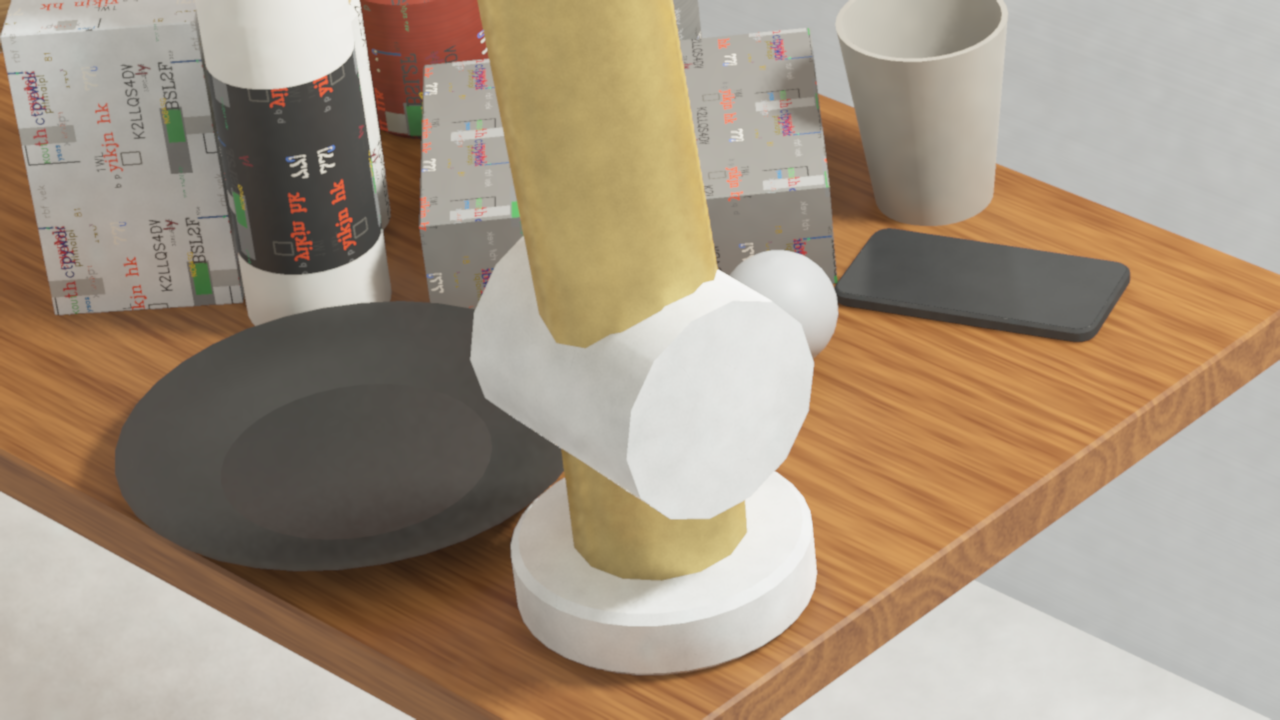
[INFO] the phone at column 983, row 285 camera distance (m): 2.4
[INFO] the spot at pixel column 338, row 350 distance from lens (m): 2.4
[INFO] camera depth of the cup at column 926, row 102 (m): 2.4
[INFO] the phone at column 983, row 285 / the box at column 122, row 154 distance (m): 0.4
